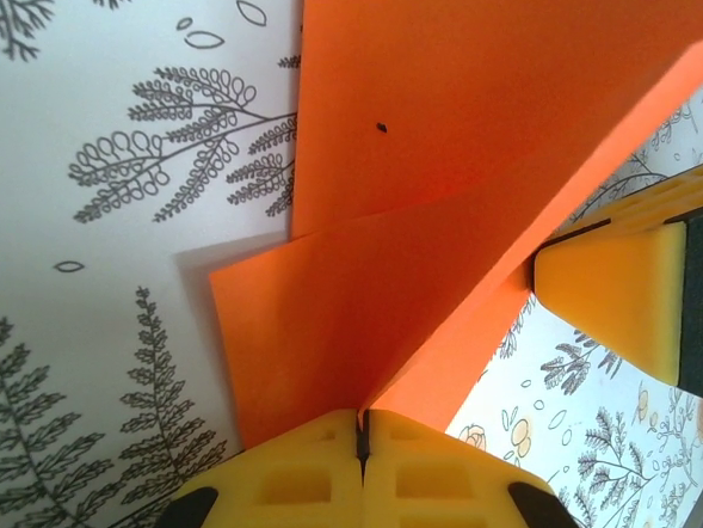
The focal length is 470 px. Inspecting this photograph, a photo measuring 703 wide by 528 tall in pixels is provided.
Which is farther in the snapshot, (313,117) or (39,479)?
(313,117)

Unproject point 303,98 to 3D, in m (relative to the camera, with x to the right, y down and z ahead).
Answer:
(-0.009, -0.030, 0.083)

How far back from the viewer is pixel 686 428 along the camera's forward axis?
247mm

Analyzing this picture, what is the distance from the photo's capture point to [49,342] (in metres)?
0.063

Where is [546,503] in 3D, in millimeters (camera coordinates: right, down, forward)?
(25, 31, 59)

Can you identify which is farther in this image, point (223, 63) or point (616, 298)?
point (616, 298)

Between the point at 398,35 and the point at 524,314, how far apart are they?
0.288 ft

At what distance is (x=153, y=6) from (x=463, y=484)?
8.4cm

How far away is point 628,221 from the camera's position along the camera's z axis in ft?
0.356

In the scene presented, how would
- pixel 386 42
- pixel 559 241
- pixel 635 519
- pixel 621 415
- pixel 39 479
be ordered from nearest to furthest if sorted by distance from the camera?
pixel 39 479 → pixel 386 42 → pixel 559 241 → pixel 621 415 → pixel 635 519

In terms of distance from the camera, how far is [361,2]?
0.083 m

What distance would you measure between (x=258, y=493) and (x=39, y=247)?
45mm

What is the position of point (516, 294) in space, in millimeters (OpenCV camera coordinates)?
(45, 8, 127)

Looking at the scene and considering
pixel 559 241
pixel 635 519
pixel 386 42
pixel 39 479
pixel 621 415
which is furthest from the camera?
pixel 635 519

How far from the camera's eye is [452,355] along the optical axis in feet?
0.379

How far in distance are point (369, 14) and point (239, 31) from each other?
0.079 ft

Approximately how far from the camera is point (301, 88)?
8.3 cm

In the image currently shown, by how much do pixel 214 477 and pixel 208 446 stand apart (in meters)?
0.013

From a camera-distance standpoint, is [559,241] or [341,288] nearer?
[341,288]

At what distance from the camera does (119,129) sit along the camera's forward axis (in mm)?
66

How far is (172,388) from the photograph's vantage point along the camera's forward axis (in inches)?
2.90

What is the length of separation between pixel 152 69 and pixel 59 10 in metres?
0.013

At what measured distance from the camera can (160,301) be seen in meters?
0.071
